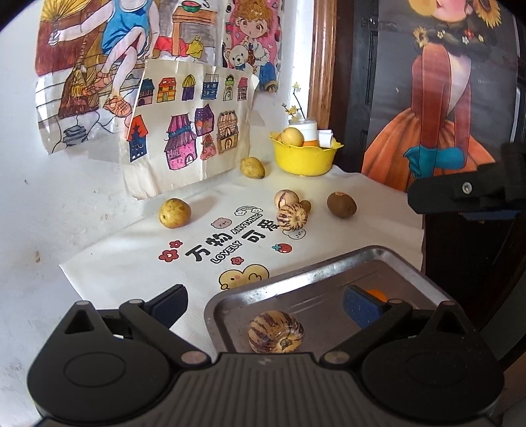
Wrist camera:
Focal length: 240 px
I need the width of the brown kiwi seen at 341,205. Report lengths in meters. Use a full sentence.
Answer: From the image, the width of the brown kiwi seen at 341,205 is estimated at 0.06 meters.
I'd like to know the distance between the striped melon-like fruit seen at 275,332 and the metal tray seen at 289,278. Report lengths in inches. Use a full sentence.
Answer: The straight-line distance between the striped melon-like fruit seen at 275,332 and the metal tray seen at 289,278 is 4 inches.
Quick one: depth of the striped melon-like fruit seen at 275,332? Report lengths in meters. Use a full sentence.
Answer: The distance between the lens and the striped melon-like fruit seen at 275,332 is 0.21 meters.
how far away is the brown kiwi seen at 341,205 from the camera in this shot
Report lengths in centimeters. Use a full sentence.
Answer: From the lens, the brown kiwi seen at 341,205 is about 47 centimeters away.
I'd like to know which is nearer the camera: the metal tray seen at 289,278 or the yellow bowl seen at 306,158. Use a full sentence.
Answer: Between the metal tray seen at 289,278 and the yellow bowl seen at 306,158, the one closer to the camera is the metal tray.
